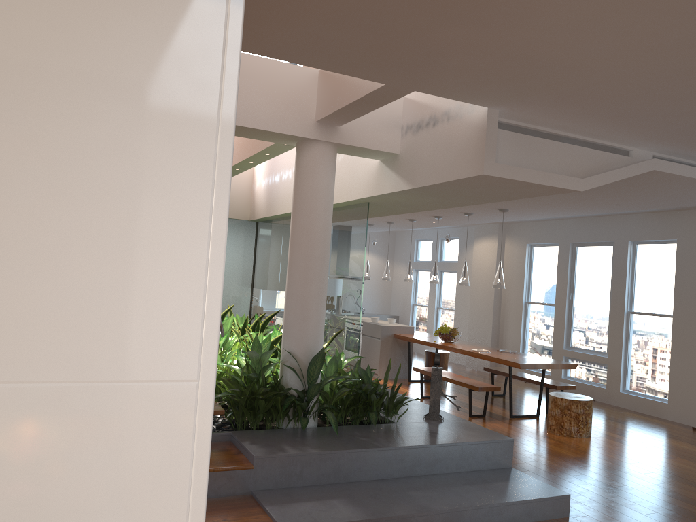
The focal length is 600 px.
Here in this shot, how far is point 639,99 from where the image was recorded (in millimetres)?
3568

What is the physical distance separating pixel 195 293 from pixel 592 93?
3146 millimetres

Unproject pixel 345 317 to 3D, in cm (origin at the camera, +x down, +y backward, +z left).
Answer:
(56, -598, 2)

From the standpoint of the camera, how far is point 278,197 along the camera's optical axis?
25.2 ft

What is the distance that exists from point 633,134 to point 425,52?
2103mm

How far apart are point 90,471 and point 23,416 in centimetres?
14

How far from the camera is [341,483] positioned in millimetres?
4045

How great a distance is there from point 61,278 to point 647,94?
136 inches

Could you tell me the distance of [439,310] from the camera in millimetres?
12704

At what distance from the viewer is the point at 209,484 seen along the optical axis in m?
3.68

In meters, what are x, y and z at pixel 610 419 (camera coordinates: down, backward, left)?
(1.98, -7.56, -3.29)

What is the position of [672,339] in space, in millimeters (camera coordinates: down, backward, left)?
(1013, -7777, -4188)

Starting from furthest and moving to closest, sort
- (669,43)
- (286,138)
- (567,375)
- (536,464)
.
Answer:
(567,375) → (536,464) → (286,138) → (669,43)

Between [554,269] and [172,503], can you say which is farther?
[554,269]

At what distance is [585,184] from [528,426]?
138 inches

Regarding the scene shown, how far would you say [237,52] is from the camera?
1113 mm

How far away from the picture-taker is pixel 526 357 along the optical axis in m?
7.44

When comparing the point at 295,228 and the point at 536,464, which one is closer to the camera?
the point at 295,228

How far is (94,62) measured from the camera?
1008mm

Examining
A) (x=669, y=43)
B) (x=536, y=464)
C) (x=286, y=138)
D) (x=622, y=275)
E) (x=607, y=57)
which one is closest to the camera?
(x=669, y=43)

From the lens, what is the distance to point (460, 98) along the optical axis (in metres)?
3.80

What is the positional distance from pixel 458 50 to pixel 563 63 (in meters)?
0.56

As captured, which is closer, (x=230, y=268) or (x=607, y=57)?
(x=607, y=57)
